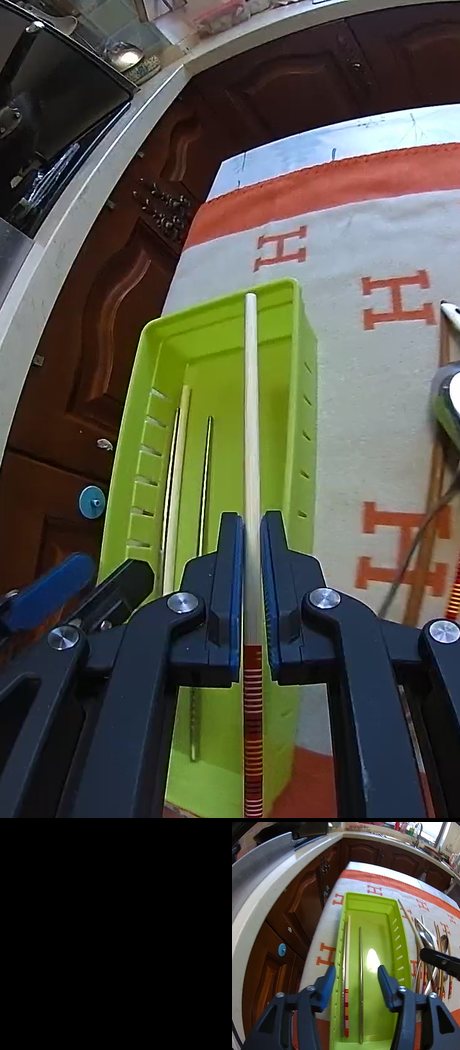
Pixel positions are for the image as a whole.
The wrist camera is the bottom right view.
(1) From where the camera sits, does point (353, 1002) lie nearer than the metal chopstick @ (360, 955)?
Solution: yes
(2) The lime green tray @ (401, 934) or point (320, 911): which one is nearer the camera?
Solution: I'd say the lime green tray @ (401, 934).
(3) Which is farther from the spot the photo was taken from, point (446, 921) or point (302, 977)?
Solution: Point (446, 921), I'd say.
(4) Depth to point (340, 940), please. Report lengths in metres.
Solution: It's roughly 0.177 m from the lens.
